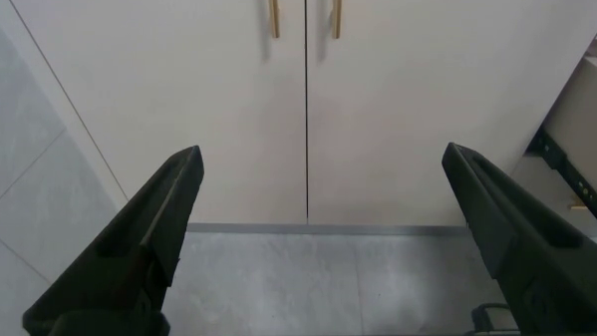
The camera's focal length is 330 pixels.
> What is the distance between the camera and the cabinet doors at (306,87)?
53.2 cm.
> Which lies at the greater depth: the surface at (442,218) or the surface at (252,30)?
The surface at (442,218) is farther.
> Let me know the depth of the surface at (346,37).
Roughly 47.1 cm from the viewpoint.
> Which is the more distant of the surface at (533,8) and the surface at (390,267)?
The surface at (390,267) is further away.
